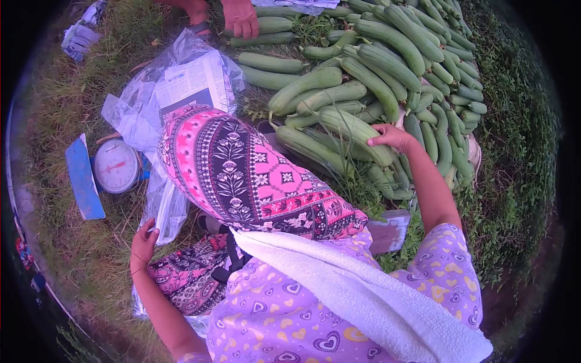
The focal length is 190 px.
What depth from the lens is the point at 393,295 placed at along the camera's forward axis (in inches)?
4.71

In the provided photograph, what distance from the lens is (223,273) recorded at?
0.947 ft

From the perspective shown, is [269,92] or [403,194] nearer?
[269,92]

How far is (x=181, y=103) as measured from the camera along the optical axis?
507mm

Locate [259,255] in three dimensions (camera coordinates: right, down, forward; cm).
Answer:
(-3.8, 9.9, 23.8)

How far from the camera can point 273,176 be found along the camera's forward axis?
0.836ft

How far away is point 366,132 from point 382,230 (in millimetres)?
343

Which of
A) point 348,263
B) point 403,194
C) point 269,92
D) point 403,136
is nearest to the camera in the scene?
point 348,263

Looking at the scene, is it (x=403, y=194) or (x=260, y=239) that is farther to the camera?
(x=403, y=194)

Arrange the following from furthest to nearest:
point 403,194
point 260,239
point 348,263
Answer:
point 403,194 > point 260,239 > point 348,263

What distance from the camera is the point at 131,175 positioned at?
55.2 cm

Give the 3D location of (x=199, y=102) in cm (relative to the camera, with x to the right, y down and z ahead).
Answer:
(-29.0, -26.3, 52.0)

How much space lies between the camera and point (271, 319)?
153mm

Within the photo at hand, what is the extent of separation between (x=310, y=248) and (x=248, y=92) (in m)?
0.508

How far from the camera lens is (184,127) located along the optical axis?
0.191 meters

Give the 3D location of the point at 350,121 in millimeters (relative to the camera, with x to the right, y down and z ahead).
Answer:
(160, -158, 441)

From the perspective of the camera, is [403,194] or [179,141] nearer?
[179,141]

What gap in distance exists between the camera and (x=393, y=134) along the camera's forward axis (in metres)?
0.410

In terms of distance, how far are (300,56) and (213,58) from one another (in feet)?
0.950

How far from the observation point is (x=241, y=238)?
0.285m

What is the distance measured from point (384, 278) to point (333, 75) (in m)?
0.509

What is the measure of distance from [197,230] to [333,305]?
68.3 centimetres

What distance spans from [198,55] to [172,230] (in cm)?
62.1
